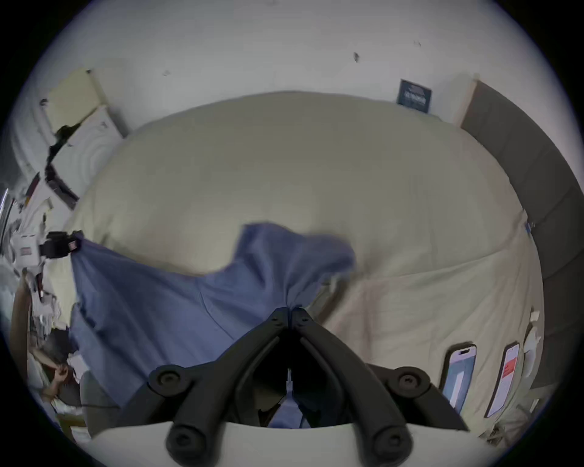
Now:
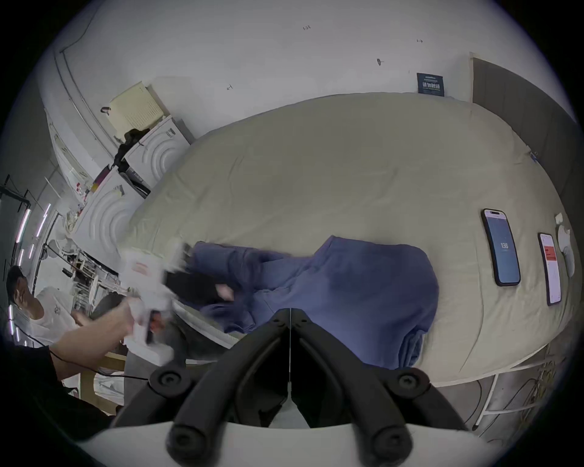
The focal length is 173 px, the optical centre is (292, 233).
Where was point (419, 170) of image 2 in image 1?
[380, 285]
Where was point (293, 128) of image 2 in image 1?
[211, 145]
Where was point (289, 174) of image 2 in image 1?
[173, 255]
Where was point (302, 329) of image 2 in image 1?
on the gripper
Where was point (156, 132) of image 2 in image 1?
[87, 128]
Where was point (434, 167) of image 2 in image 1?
[407, 274]
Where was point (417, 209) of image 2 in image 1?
hidden
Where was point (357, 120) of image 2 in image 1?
[303, 142]
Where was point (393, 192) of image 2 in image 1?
hidden
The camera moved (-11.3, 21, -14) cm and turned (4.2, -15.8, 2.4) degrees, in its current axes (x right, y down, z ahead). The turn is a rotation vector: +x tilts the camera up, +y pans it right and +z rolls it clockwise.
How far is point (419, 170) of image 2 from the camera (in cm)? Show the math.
Same point in image 1: (380, 285)
Lens distortion: too large to triangulate
Depth by eye ≈ 29.3 cm
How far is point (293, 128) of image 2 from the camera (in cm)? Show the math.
Same point in image 1: (211, 145)
Lens distortion: too large to triangulate
Depth by eye ≈ 59.1 cm
